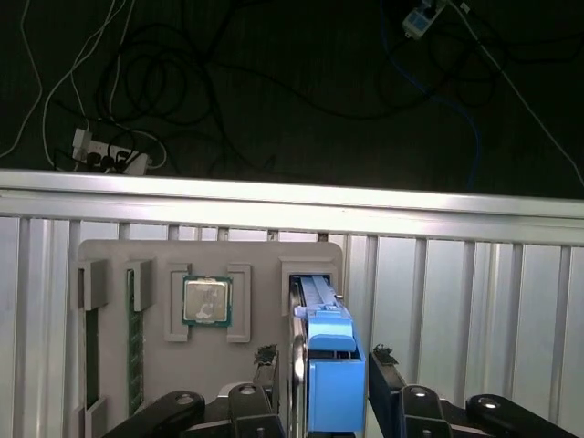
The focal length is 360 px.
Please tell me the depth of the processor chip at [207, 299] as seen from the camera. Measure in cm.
Roughly 27 cm from the viewpoint.
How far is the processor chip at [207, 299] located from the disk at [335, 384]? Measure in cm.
Estimated: 16 cm.
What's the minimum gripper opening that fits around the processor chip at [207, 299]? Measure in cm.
It measures about 4 cm.
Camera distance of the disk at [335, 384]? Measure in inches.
5 in from the camera.
